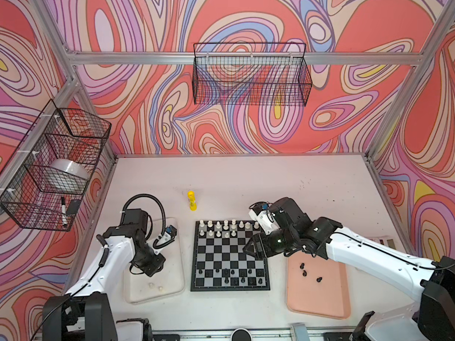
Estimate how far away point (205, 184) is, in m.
1.130
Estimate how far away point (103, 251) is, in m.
0.548
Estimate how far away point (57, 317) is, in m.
0.411
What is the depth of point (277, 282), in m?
0.873
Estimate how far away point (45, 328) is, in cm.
40.9
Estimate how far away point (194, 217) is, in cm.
103.0
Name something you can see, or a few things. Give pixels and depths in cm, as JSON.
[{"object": "clear tape roll", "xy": [73, 170], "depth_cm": 72.9}, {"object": "black pink round speaker", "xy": [241, 340], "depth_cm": 71.8}, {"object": "yellow glue stick", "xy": [193, 205], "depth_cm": 102.7}]
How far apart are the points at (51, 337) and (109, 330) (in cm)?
8.1
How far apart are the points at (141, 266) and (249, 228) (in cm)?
38.9
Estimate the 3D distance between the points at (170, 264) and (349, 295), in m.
0.572
